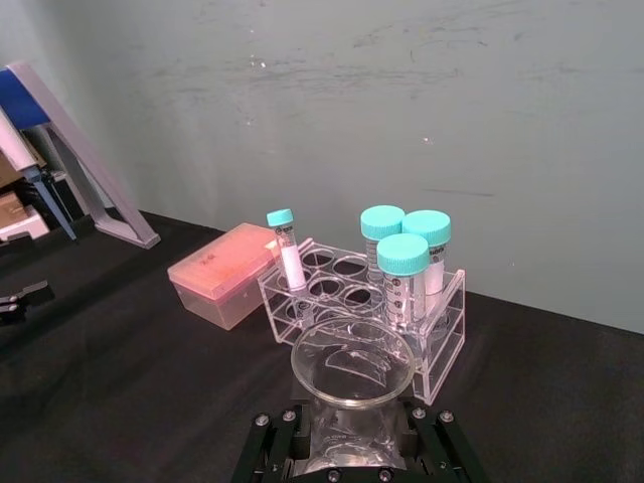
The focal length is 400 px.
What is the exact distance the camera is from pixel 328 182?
0.820m

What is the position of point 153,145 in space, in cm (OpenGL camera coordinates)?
(-49.3, 28.5, -115.7)

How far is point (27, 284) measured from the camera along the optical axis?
57.4 cm

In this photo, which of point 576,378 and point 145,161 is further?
point 145,161

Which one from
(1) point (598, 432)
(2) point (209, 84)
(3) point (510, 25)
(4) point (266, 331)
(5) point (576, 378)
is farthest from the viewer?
(2) point (209, 84)

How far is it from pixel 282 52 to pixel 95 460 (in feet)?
2.209

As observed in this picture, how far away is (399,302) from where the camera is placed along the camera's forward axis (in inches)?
10.63

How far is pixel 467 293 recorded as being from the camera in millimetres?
388

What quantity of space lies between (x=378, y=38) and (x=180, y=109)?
58.7 cm

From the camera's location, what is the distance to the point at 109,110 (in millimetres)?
1206

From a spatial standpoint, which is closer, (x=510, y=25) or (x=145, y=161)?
(x=510, y=25)

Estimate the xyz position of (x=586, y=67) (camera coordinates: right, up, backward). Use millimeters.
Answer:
(322, 213, -478)

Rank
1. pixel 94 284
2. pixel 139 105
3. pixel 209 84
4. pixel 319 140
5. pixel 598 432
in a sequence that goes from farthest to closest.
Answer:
pixel 139 105
pixel 209 84
pixel 319 140
pixel 94 284
pixel 598 432

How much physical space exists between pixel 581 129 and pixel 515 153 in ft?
0.281

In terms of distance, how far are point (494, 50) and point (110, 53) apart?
98.3 cm

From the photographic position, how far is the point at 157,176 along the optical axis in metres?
1.241

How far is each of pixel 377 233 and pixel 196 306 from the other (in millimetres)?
235

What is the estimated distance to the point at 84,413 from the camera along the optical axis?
351 millimetres

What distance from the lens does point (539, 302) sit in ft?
2.211

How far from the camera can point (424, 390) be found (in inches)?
11.53

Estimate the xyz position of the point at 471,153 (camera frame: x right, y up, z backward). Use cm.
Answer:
(23.3, 13.9, -61.4)

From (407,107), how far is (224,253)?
38.9 centimetres
